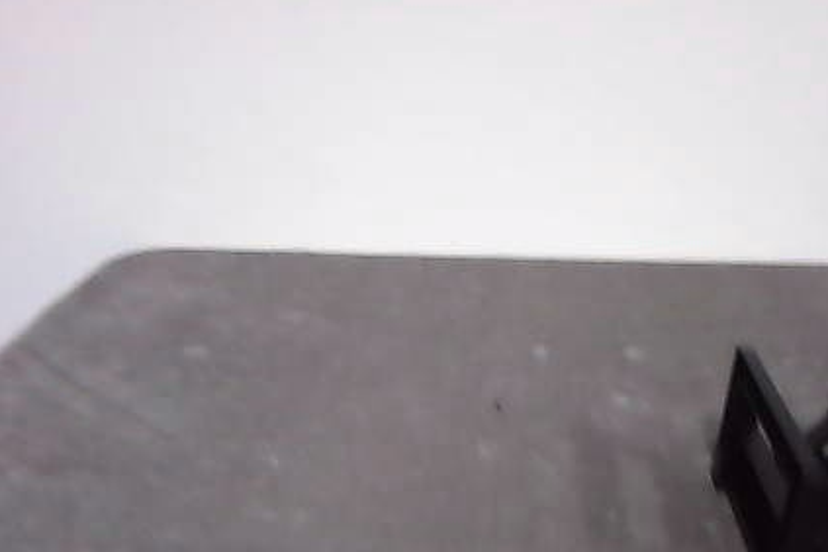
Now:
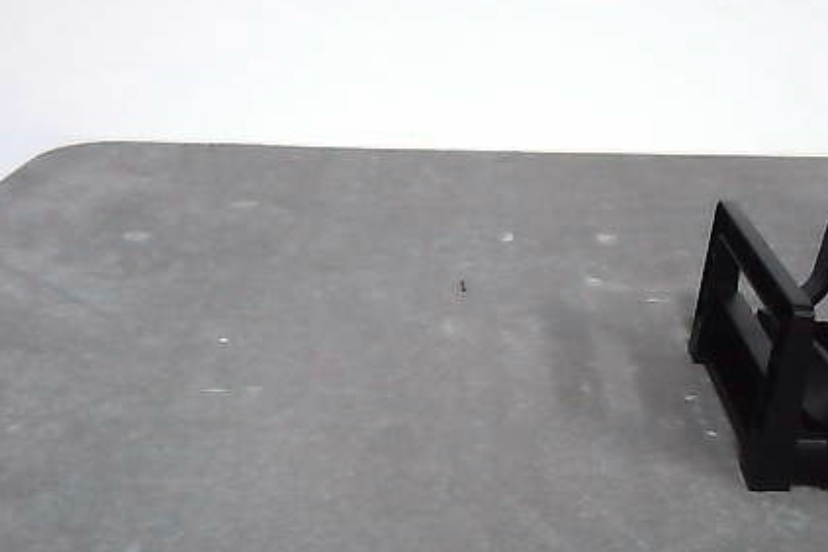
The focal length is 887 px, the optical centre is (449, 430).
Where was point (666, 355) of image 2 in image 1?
[689, 481]
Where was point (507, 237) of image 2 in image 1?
[541, 352]
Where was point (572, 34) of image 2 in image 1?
[604, 151]
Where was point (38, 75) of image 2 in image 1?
[106, 190]
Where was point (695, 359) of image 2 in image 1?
[717, 486]
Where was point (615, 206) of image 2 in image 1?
[644, 318]
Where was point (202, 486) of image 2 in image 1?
out of view
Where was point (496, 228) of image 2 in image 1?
[530, 341]
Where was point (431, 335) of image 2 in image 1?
[467, 458]
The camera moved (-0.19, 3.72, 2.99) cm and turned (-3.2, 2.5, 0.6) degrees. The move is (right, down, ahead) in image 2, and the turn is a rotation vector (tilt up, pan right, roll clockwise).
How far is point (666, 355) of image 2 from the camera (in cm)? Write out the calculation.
Same point in image 1: (689, 481)
Lens distortion: small
Without the rotation = (689, 481) rotated by (3.2, -2.5, -0.6) degrees = (648, 429)
Shift in y = 429 - 355 = 74 px
Pixels from centre = 429 - 430 = -1 px
Depth = (focal length * move down - pixels from centre * move ahead) / shift = (887 * 3.72 - (-1) * 2.99) / 74 = (3299.64 - (-2.99)) / 74 = 3302.63 / 74 = 44.6 cm
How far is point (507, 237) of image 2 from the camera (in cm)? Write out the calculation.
Same point in image 1: (541, 352)
Lens distortion: small
Without the rotation = (541, 352) rotated by (3.2, -2.5, -0.6) degrees = (501, 301)
Shift in y = 301 - 237 = 64 px
Pixels from centre = 301 - 430 = -129 px
Depth = (focal length * move down - pixels from centre * move ahead) / shift = (887 * 3.72 - (-129) * 2.99) / 64 = (3299.64 - (-385.71)) / 64 = 3685.35 / 64 = 57.6 cm
